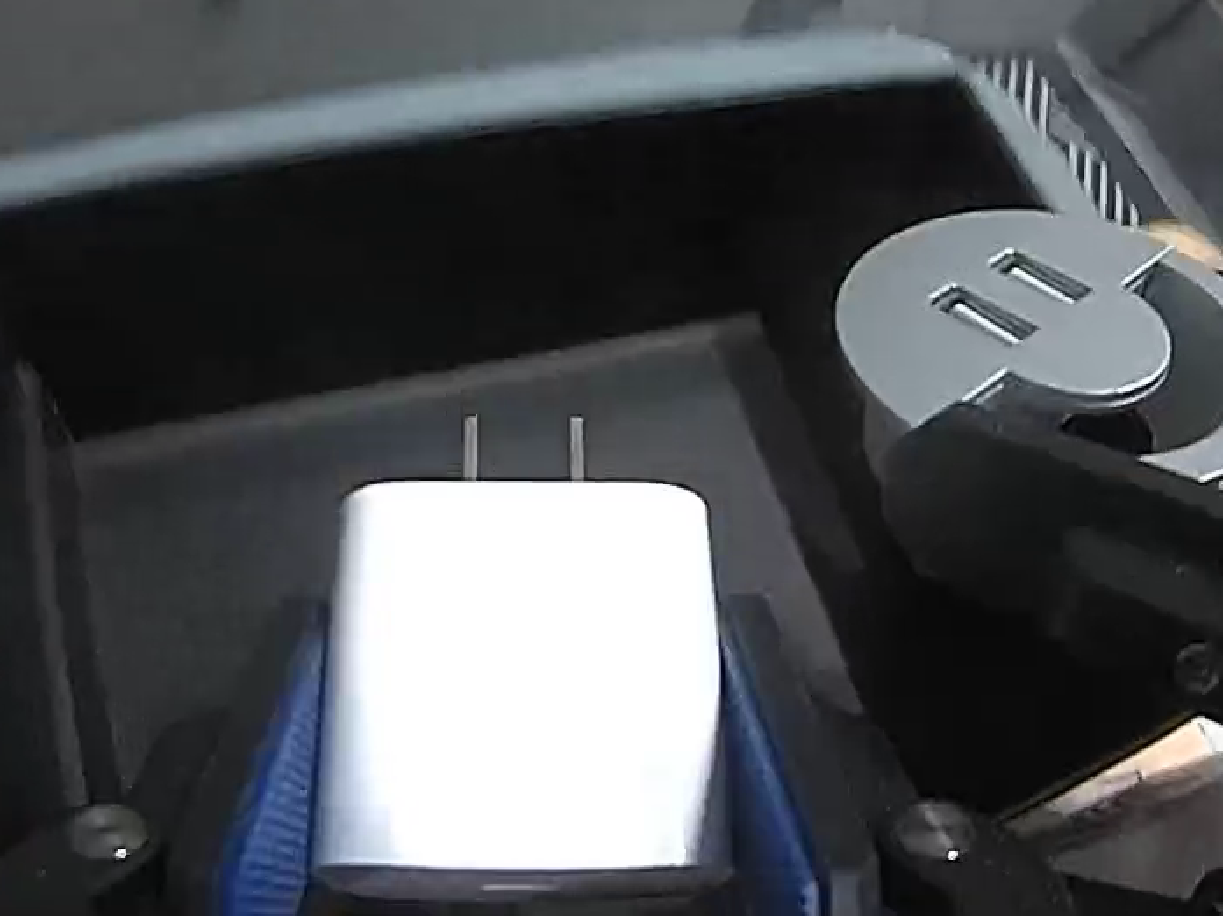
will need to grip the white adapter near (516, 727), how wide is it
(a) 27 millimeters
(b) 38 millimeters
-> b
